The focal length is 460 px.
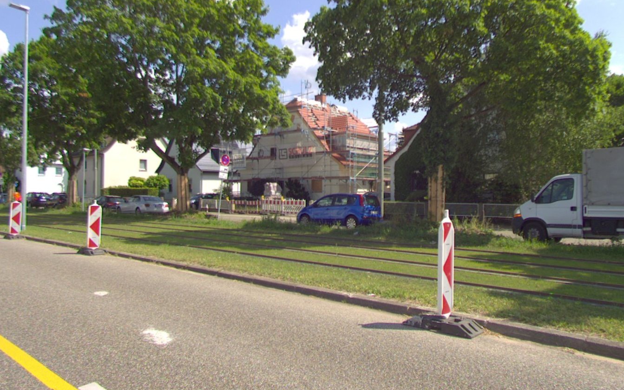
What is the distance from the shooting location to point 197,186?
50.6 metres

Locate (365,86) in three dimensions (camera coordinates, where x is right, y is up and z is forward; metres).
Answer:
(2.29, 4.48, 19.48)

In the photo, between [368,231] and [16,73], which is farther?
[16,73]

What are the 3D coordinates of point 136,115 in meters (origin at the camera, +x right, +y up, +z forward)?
(-9.94, 4.36, 26.52)

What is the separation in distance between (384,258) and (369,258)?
17.0 inches

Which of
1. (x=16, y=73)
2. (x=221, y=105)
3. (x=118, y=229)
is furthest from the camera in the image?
(x=16, y=73)

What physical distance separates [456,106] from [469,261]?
25.3 ft

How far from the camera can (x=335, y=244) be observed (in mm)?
14417

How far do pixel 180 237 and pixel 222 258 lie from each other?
19.0 feet

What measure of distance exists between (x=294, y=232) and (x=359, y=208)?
276 centimetres

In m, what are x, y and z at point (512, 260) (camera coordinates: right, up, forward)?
(4.63, -1.45, 10.58)

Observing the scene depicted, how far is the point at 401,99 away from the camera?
59.5 feet

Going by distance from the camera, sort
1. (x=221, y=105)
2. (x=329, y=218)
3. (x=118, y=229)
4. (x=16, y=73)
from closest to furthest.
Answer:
(x=329, y=218) < (x=118, y=229) < (x=221, y=105) < (x=16, y=73)

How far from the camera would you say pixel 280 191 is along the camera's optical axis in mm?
37517

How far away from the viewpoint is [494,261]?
10267 millimetres

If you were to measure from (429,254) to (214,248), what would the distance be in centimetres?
586

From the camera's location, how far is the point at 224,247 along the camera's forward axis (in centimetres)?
1360

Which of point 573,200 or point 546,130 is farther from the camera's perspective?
point 546,130

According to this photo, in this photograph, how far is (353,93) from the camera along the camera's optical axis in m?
19.1

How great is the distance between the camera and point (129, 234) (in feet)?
60.7

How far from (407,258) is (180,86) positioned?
2044cm

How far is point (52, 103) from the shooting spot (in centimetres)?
3678

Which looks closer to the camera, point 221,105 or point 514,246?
point 514,246
